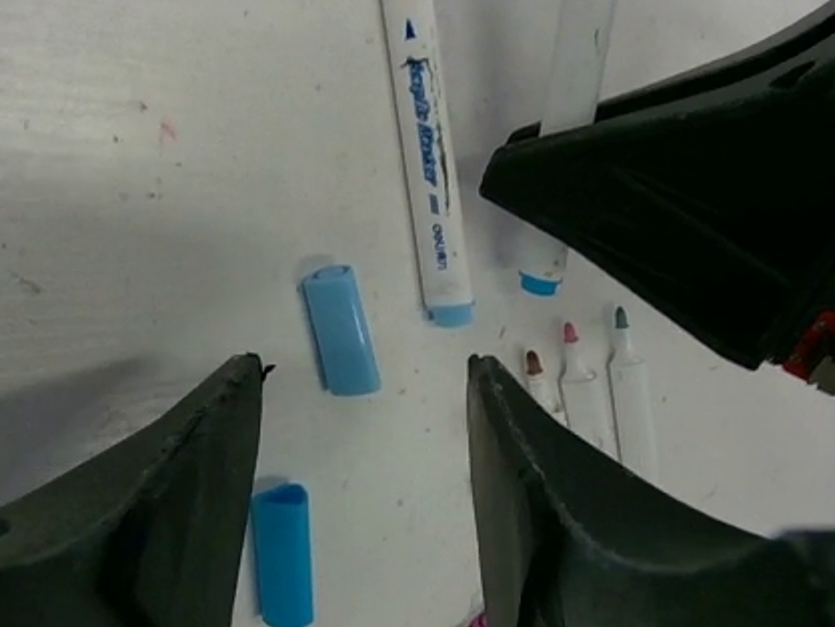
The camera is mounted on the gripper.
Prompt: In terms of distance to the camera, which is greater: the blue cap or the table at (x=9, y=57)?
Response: the blue cap

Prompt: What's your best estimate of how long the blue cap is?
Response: ~1.3 inches

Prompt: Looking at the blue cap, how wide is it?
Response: ~0.5 inches

